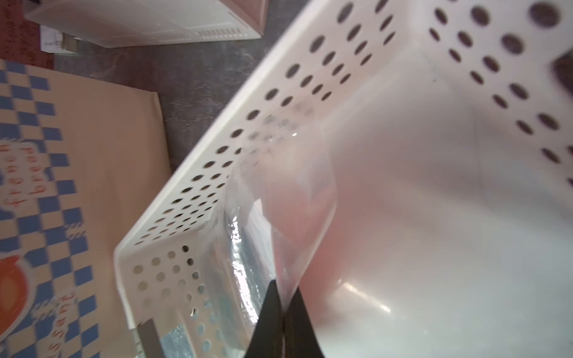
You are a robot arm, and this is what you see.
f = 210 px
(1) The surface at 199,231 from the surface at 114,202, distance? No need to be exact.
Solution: about 0.08 m
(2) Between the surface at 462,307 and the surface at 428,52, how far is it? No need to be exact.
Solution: about 0.14 m
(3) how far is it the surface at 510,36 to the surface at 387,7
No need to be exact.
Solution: about 0.05 m
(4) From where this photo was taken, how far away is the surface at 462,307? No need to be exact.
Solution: about 0.13 m
